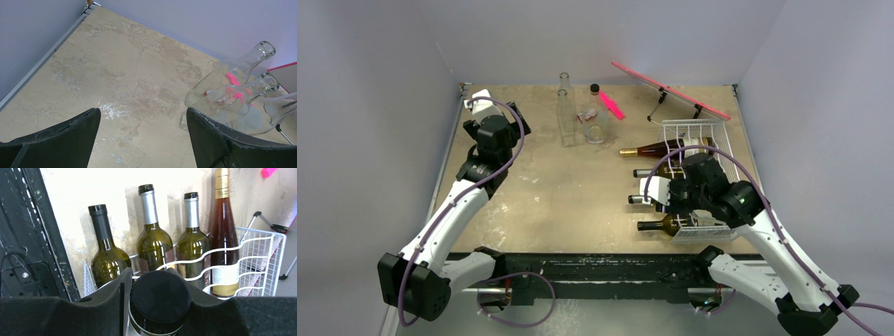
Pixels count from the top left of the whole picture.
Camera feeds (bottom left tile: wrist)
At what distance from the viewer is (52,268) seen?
0.951 feet

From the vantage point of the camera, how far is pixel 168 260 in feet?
0.948

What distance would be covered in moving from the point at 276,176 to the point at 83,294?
2.000ft

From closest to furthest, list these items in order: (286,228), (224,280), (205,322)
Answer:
1. (205,322)
2. (224,280)
3. (286,228)

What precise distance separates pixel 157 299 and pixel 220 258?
32.3cm

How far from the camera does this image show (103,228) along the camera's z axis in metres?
0.252

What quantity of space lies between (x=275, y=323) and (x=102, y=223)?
25.1 cm

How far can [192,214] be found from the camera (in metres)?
0.306

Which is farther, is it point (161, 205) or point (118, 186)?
point (161, 205)

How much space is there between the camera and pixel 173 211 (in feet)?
1.143

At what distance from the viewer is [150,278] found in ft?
0.288

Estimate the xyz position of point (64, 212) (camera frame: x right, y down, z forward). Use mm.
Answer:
(-155, -76, 271)

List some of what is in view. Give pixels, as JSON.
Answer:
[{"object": "black-capped glass wine bottle", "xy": [160, 298]}]

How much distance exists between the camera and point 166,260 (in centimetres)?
28.7

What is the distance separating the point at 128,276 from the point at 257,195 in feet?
1.591

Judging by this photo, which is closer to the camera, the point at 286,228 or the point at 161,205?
the point at 161,205

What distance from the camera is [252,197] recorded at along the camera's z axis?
16.77 inches

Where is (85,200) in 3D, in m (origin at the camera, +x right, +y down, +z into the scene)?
(-0.121, -0.099, 0.278)
